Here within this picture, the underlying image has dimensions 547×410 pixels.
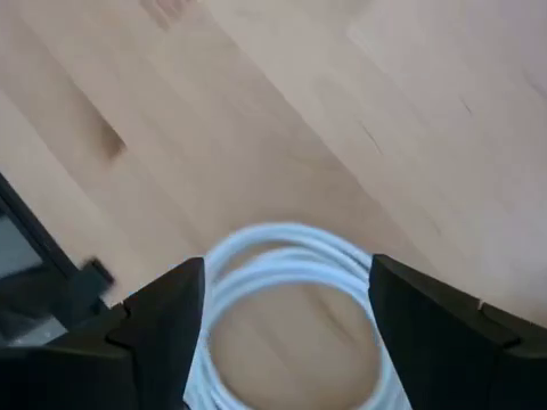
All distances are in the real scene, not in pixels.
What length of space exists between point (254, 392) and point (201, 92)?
19.7 cm

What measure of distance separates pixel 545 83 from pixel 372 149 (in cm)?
8.8

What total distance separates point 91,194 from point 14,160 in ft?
0.221

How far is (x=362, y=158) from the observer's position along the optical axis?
0.214m

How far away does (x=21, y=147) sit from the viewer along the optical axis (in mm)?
252

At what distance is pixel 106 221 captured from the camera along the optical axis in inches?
9.77

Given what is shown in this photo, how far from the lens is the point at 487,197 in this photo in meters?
0.205

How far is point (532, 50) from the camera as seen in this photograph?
19.3cm

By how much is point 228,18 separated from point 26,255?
8.71 inches

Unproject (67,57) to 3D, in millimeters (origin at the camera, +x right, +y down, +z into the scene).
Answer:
(-137, -98, 237)

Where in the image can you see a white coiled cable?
(280, 256)

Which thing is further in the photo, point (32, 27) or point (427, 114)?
point (32, 27)

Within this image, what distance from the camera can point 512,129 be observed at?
19.9 cm

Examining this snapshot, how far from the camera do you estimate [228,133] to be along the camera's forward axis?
22.5 centimetres

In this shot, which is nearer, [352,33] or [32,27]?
[352,33]

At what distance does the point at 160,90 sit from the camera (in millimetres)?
229

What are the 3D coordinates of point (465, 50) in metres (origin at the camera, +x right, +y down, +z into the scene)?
(0.099, -0.080, 0.198)

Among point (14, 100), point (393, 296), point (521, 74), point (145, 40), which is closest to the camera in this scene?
point (393, 296)
